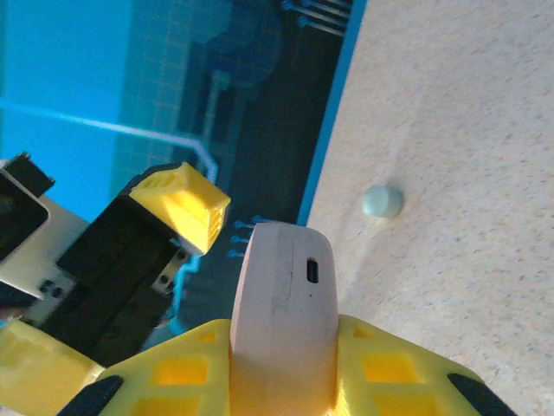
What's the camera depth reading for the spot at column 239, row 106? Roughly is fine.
71 cm
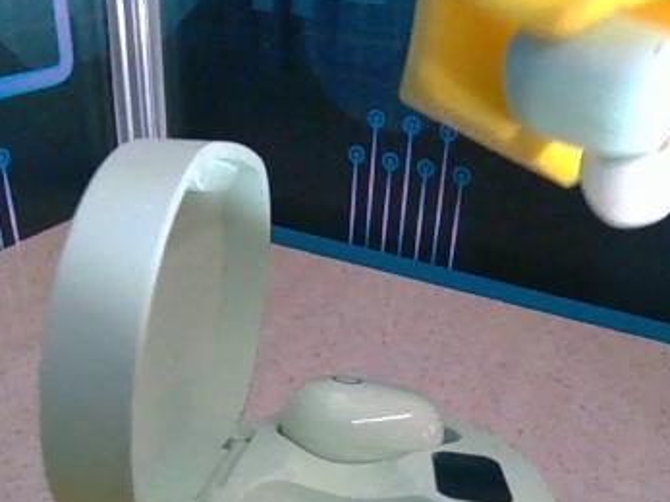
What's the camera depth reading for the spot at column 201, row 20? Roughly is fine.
78 cm
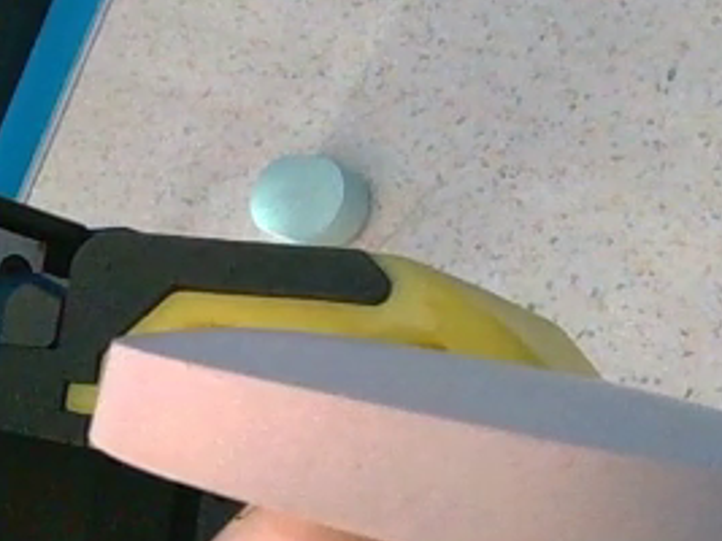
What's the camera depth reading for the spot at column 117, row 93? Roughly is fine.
65 cm
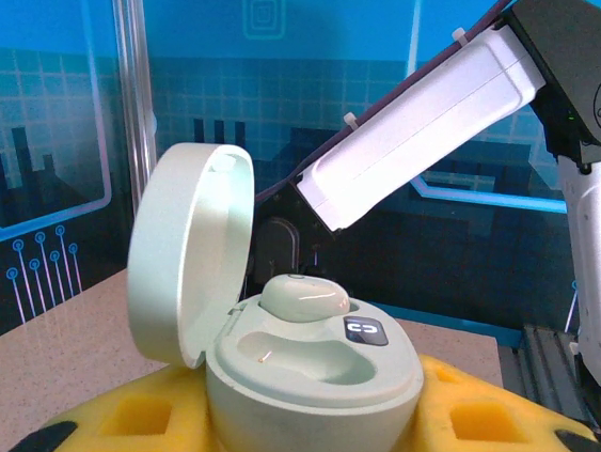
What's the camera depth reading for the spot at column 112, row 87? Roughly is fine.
75 cm
